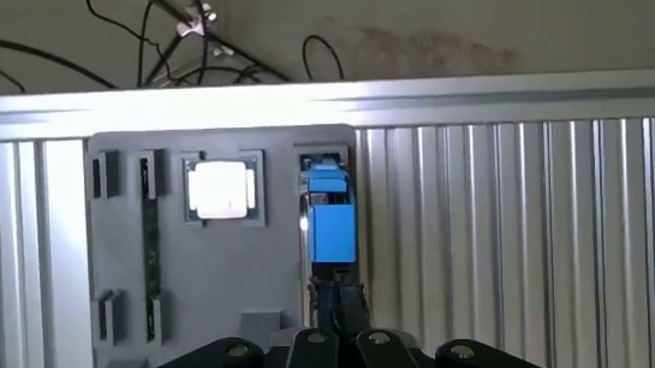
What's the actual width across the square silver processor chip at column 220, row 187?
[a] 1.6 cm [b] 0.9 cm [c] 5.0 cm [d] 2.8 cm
c
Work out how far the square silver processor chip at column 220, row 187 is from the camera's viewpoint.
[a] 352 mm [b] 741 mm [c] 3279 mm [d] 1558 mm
a
